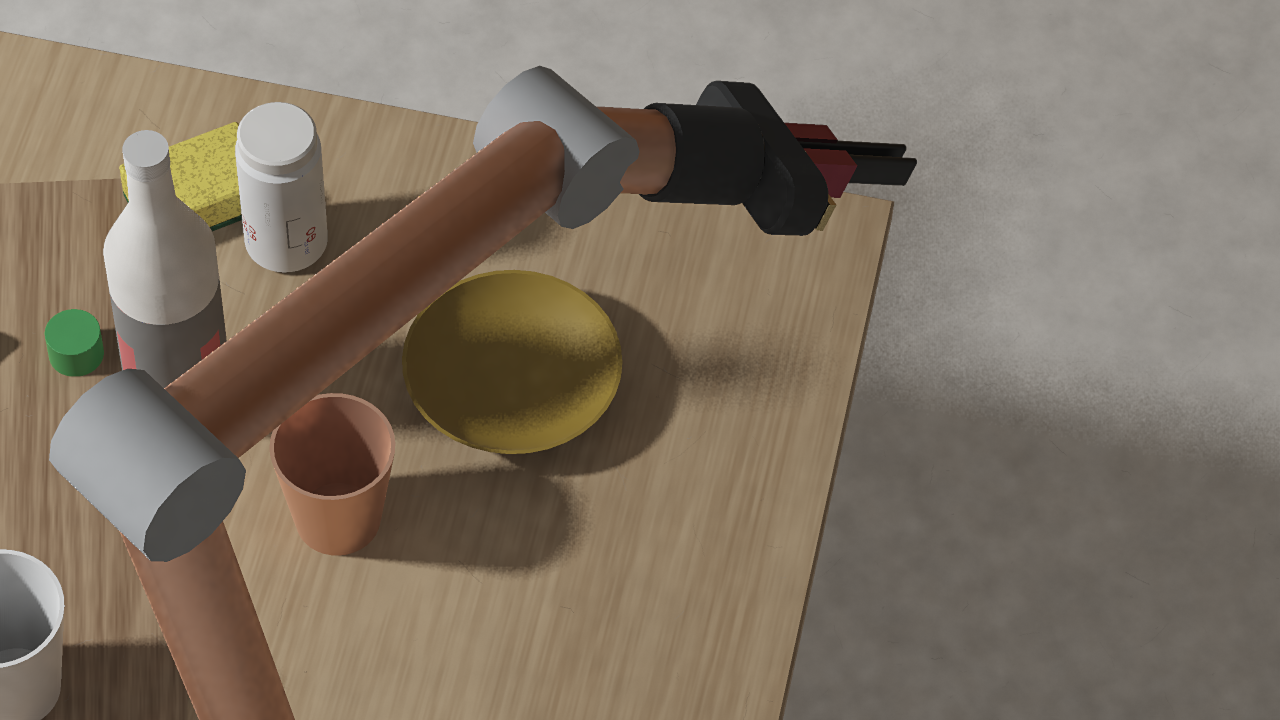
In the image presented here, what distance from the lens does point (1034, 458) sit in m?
3.689

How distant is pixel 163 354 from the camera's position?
254.1 cm

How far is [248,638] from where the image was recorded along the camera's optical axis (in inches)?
79.85

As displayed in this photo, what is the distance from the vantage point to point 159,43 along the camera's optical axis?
3.946 m

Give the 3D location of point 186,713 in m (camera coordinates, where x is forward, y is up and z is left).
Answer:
(2.516, -0.242, 0.311)

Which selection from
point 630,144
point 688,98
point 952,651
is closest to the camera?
point 630,144

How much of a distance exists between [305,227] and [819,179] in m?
0.546

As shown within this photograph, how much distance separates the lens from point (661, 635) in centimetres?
256.1

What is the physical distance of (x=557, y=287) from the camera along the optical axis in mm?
2686

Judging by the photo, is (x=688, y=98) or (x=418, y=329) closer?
(x=418, y=329)

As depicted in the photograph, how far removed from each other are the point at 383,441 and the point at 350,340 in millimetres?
577

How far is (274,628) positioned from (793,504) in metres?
0.380

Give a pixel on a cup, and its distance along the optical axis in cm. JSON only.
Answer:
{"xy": [334, 470], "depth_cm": 260.5}

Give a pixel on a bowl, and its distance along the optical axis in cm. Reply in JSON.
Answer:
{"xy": [512, 362], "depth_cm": 267.7}

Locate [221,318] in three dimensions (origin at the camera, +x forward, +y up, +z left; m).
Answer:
(2.562, 0.029, 0.292)

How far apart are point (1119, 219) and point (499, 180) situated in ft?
6.017

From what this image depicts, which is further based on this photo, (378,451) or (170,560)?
(378,451)

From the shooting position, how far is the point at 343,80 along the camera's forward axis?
12.879 feet

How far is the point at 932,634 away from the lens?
3.575 metres
